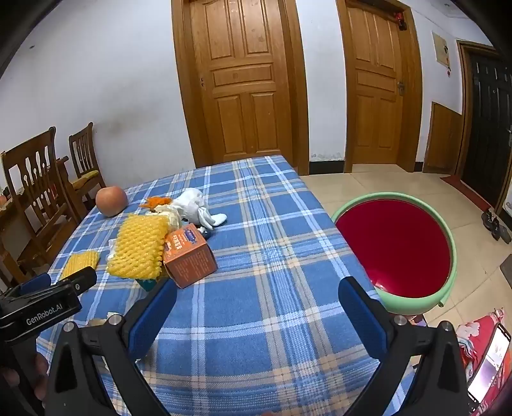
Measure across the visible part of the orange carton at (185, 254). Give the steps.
True size ≈ 6.1 cm
Endpoints: (173, 231), (199, 280)
Size in pixels = √((199 - 173)² + (280 - 231)²) = 55 px
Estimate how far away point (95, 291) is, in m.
0.193
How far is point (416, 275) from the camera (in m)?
0.315
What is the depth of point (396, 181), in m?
1.507
